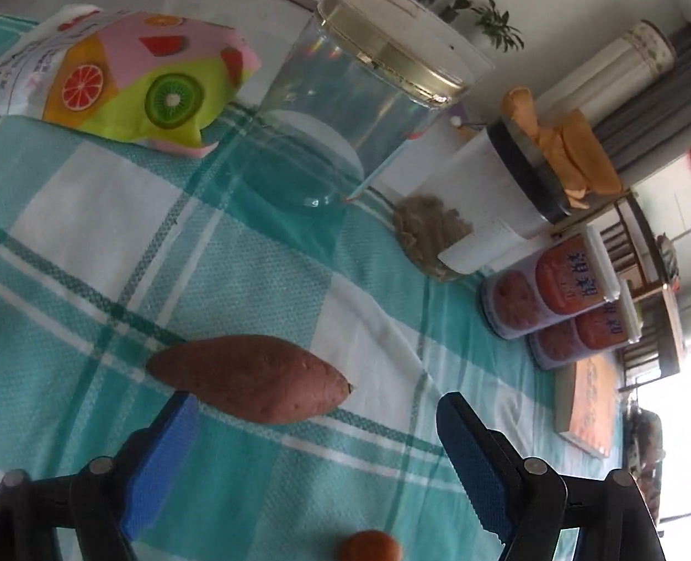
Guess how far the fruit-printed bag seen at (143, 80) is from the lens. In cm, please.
~14.0 centimeters
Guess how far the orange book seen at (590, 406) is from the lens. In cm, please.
~31.9 centimeters
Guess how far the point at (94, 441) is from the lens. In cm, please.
~10.2 centimeters
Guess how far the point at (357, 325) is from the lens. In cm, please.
~19.9 centimeters
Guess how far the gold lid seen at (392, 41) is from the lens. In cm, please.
~12.5 centimeters
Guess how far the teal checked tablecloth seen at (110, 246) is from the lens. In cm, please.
~13.7 centimeters
